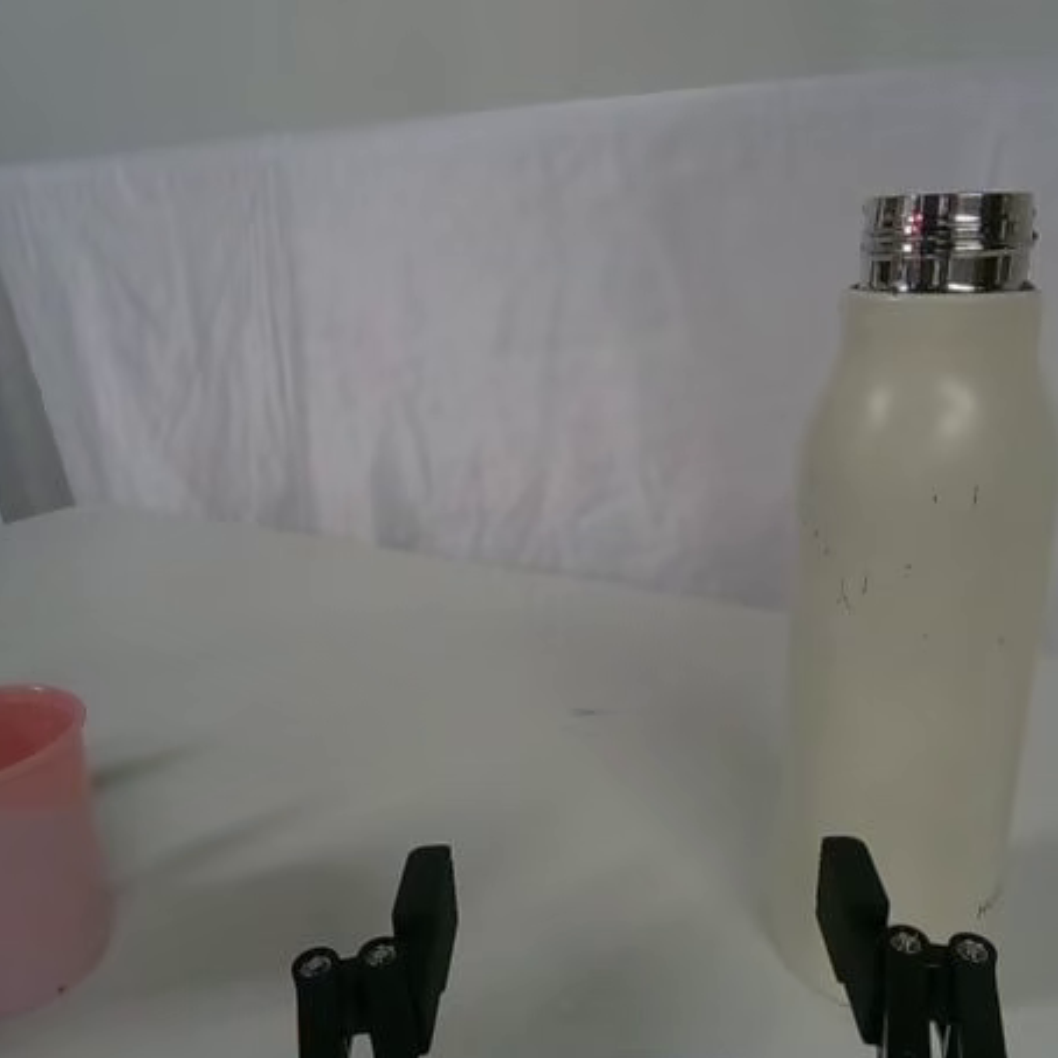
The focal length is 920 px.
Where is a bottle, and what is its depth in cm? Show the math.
Location: (933, 453)
Edges: (795, 585), (1042, 601)
Apparent span = √((1042 - 795)² + (601 - 585)²) = 248 px
Physical span ≈ 6.2 cm
Depth = focal length × physical span / apparent span = 920 × 6.2 / 248 = 23.0 cm
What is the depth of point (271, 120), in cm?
87.2
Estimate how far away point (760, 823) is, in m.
0.37
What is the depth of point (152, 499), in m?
0.91
